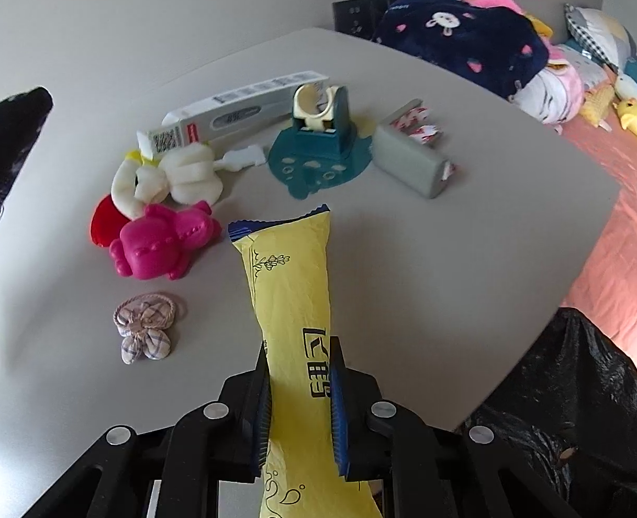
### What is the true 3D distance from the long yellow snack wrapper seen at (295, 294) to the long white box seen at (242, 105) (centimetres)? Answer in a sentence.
My estimate is 17.5 centimeters.

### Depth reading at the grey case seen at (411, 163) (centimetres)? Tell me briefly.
18.6 centimeters from the camera.

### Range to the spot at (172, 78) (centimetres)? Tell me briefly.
Approximately 37.0 centimeters.

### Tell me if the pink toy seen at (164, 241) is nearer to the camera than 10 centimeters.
no

